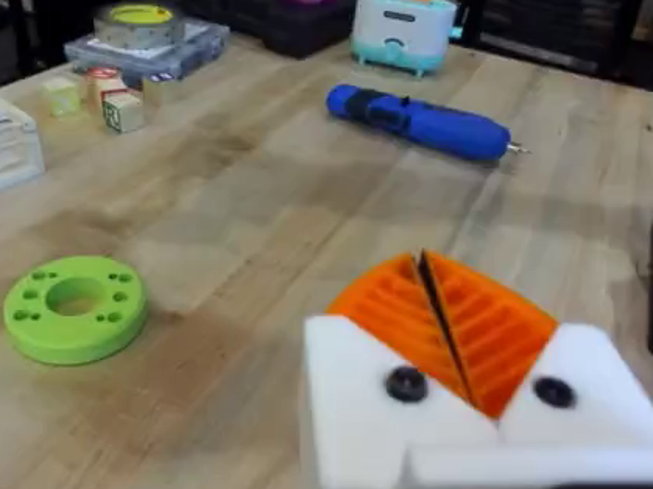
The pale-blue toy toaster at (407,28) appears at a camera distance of 773 mm.
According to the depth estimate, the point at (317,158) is 588 mm from the camera.
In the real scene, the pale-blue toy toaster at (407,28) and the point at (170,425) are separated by 633 mm, point to point.
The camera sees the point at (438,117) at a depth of 607 mm.
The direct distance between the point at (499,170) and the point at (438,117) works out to 84 mm.
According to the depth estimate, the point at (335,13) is 839 mm from the camera.
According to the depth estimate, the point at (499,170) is 611 mm from the camera.
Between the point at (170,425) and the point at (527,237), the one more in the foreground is the point at (170,425).
